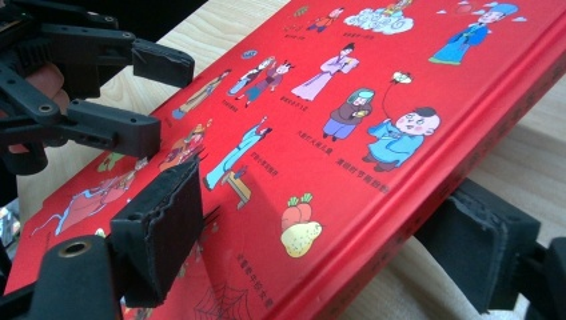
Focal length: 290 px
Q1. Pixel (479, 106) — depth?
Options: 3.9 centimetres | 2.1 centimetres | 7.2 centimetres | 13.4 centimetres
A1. 7.2 centimetres

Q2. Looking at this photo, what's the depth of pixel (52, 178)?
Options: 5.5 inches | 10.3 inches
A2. 10.3 inches

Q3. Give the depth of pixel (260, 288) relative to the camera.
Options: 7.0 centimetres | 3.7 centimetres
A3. 7.0 centimetres

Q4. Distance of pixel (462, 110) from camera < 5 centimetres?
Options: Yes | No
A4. No

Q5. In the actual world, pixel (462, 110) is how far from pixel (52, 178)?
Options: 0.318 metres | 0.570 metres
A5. 0.318 metres

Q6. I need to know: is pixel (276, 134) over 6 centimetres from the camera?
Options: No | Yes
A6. Yes

